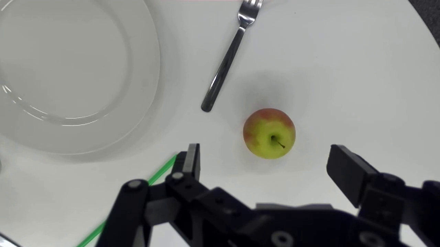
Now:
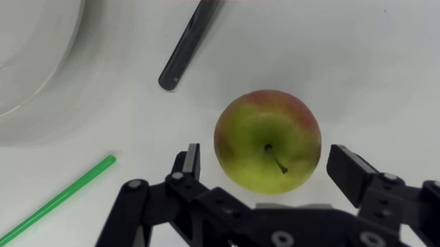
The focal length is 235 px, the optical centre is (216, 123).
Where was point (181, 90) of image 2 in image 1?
[214, 111]
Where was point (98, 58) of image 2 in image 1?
[161, 99]
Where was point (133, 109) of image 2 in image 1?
[186, 126]
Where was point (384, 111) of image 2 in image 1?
[320, 106]
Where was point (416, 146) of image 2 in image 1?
[337, 121]
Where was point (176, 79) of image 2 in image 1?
[211, 105]
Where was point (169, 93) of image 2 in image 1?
[208, 113]
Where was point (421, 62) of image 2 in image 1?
[334, 80]
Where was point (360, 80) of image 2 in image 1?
[307, 92]
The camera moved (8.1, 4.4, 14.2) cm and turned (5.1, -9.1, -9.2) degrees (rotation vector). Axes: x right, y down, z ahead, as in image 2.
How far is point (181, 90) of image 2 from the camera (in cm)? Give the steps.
In image 1: (214, 111)
Lens distortion: small
Corrected for the turn = (214, 111) rotated by (-5.1, 9.1, 9.2) degrees = (252, 135)
Disparity in x = 252 - 181 = 71 px
Pixels from centre = 252 - 216 = 36 px
Depth = (focal length * move right - pixels from centre * move ahead) / disparity = (235 * 8.1 - 36 * 14.2) / 71 = (1903.5 - 511.2) / 71 = 1392.3 / 71 = 19.6 cm
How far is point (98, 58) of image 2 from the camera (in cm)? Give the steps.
In image 1: (161, 99)
Lens distortion: small
Corrected for the turn = (161, 99) rotated by (-5.1, 9.1, 9.2) degrees = (202, 115)
Disparity in x = 202 - 98 = 104 px
Pixels from centre = 202 - 216 = -14 px
Depth = (focal length * move right - pixels from centre * move ahead) / disparity = (235 * 8.1 - (-14) * 14.2) / 104 = (1903.5 - (-198.8)) / 104 = 2102.3 / 104 = 20.2 cm
